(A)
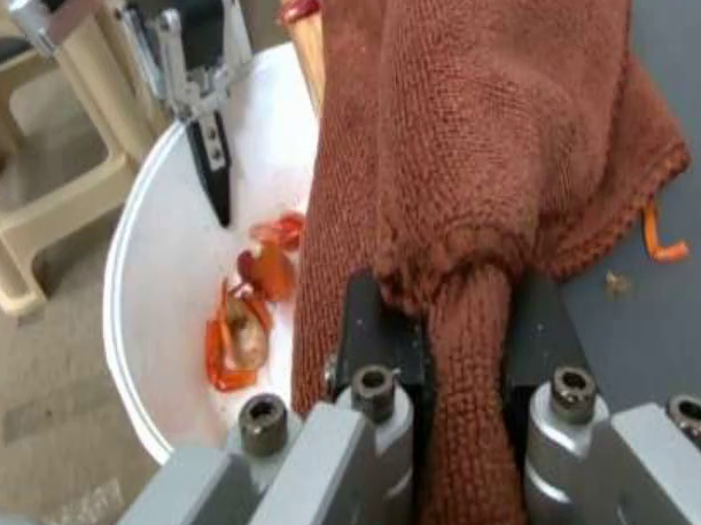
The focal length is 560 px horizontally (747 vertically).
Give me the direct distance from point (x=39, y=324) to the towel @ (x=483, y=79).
around 1122mm

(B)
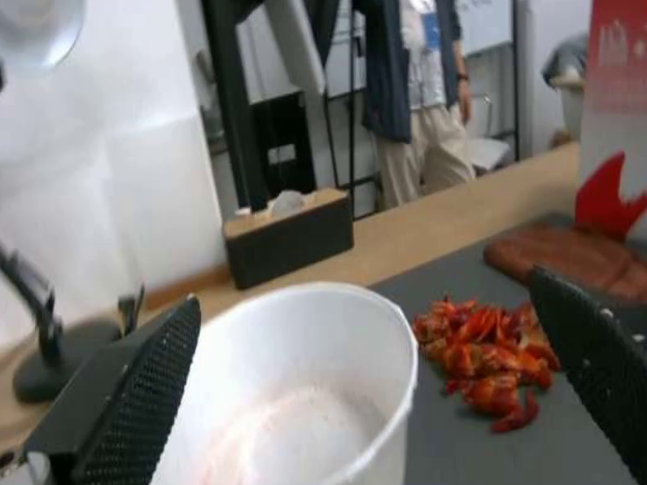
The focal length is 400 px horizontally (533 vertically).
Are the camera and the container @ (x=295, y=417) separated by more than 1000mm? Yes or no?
no

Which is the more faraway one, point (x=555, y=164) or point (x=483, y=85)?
point (x=483, y=85)

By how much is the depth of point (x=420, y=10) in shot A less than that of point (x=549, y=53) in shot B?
2597mm

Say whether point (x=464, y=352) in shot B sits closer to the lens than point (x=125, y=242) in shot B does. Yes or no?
yes

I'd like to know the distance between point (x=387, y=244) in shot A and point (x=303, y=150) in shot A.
around 298mm

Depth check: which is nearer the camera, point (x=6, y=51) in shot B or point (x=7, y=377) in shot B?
point (x=6, y=51) in shot B

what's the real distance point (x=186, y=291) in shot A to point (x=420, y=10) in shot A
around 266mm

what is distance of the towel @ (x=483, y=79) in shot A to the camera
around 120mm

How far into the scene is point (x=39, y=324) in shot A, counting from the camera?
around 1065mm

